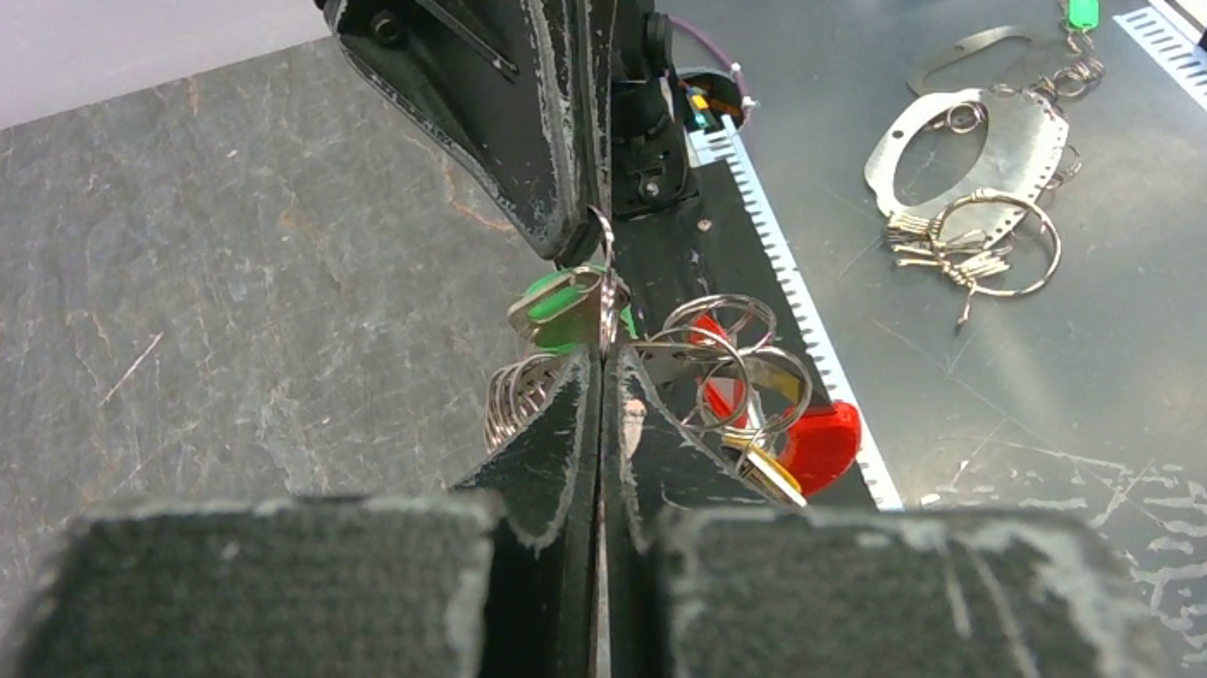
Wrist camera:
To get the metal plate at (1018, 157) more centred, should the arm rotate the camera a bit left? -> no
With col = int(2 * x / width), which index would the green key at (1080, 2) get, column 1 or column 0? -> column 1
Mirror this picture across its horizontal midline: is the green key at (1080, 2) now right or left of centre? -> right
